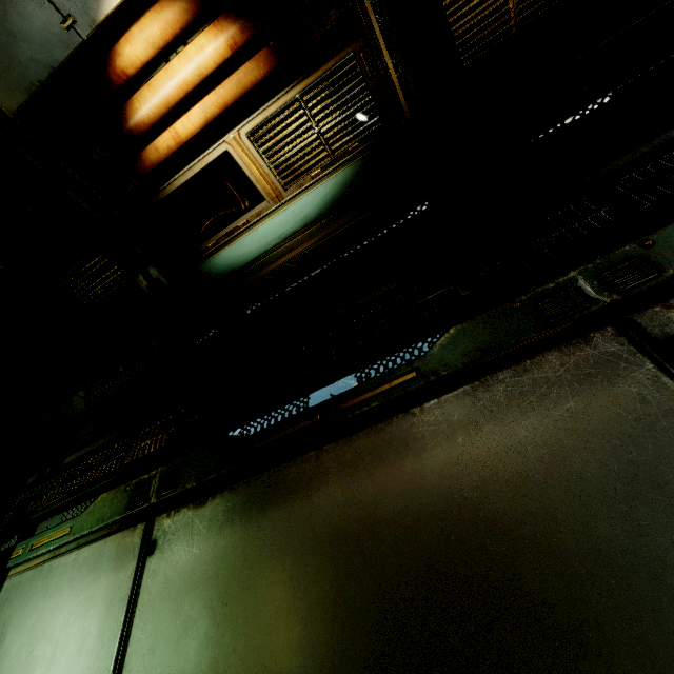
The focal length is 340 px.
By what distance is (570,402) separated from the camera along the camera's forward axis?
5.67ft

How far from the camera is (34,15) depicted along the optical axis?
8.87 ft

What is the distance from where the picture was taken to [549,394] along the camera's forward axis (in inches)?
70.9

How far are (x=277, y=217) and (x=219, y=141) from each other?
947 millimetres

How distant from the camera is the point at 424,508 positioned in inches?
70.6

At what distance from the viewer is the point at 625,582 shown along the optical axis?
4.23 ft

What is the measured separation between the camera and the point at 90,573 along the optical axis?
280 centimetres

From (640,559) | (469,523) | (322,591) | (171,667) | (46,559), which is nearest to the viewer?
(640,559)

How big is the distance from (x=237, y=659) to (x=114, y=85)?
4567 mm

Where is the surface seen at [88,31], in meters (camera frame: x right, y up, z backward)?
(-2.07, 2.55, -2.81)

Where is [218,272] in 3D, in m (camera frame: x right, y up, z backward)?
(-1.37, 0.75, -3.89)

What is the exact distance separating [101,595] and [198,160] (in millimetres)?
4017

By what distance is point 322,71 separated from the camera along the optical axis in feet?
10.5

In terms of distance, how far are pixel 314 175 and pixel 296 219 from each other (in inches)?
26.2

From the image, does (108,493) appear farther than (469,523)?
Yes

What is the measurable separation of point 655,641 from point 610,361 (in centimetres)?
113

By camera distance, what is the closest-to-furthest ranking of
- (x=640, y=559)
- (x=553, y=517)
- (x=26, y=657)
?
(x=640, y=559), (x=553, y=517), (x=26, y=657)

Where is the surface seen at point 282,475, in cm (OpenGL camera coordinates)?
(-38, -98, -238)

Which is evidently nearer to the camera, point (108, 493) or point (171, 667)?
point (171, 667)

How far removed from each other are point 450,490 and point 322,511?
79 cm

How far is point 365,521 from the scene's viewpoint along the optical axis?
191cm

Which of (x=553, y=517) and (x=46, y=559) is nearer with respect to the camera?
(x=553, y=517)

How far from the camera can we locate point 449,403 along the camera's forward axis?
2.05 metres
